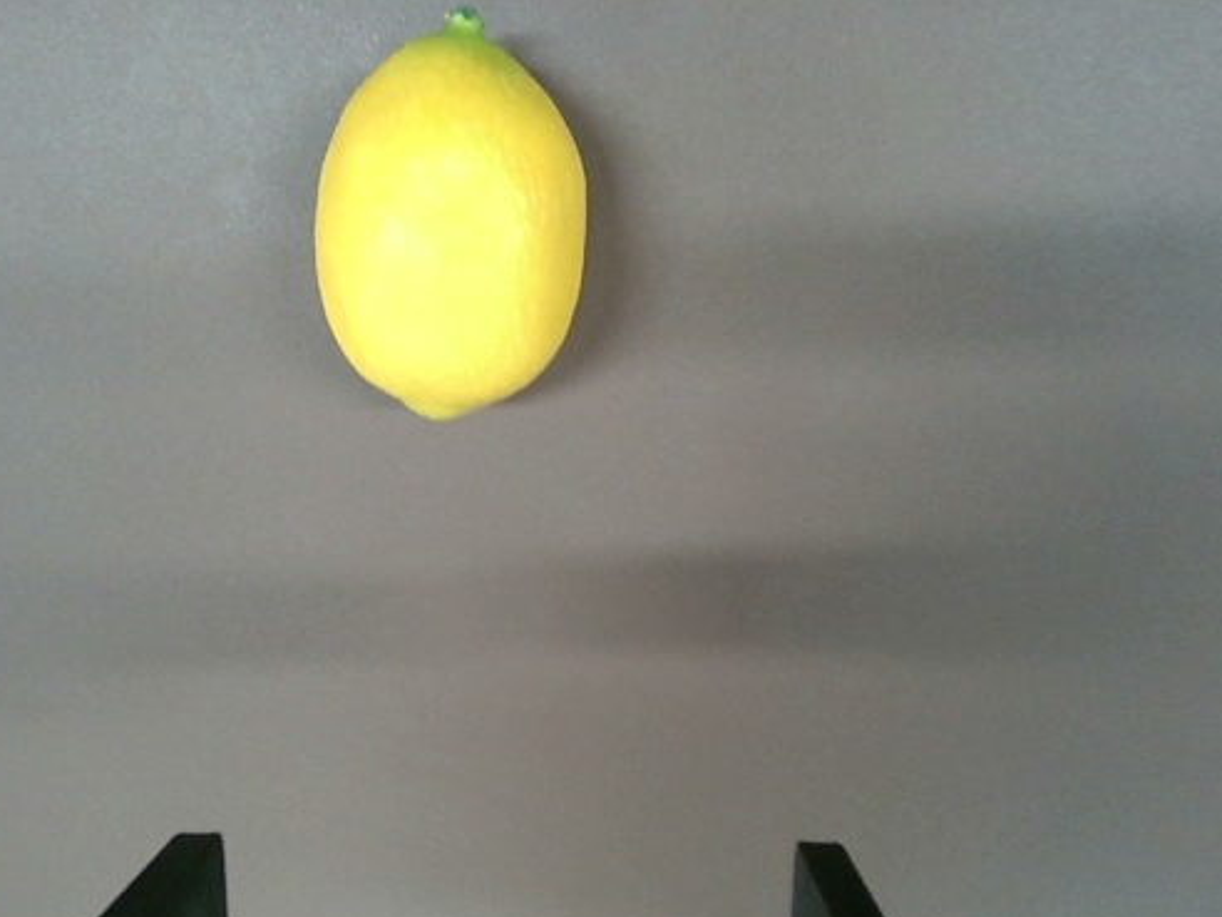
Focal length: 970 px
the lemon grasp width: 6.0 centimeters.
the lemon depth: 20.0 centimeters.
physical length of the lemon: 9.7 centimeters.
